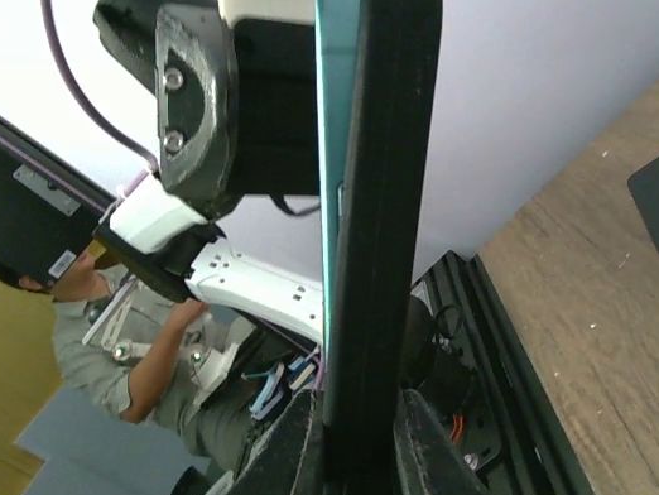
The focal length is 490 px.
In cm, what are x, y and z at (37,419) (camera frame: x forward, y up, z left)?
(318.6, -109.2, 185.1)

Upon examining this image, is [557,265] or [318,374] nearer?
[557,265]

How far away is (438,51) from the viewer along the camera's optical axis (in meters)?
0.070

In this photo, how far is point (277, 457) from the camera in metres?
0.067

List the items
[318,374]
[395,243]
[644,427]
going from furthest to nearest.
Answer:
[318,374] > [644,427] > [395,243]

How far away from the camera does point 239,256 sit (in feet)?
1.759

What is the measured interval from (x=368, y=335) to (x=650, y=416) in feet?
1.189

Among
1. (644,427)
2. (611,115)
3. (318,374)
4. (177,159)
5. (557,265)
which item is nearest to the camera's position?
(177,159)

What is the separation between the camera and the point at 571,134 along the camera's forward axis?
692mm

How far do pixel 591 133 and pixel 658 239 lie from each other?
323 millimetres

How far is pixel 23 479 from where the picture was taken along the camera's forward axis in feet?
9.874

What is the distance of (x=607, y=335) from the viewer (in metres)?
0.416

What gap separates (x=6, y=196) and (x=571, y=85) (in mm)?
933

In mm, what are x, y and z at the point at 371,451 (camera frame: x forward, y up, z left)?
(80, -33, -7)

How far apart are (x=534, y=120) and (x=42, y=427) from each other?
3.519 metres

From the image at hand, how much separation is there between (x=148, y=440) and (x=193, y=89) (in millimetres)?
3647

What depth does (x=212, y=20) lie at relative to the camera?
0.527 feet

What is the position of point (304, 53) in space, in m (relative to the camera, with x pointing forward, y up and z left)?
(0.191, 0.076, 0.009)

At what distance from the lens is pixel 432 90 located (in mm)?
70

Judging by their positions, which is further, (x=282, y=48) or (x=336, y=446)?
(x=282, y=48)

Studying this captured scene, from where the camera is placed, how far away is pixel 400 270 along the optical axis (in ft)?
0.245

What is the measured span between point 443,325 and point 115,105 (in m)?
0.561

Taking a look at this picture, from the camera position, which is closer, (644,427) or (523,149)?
(644,427)
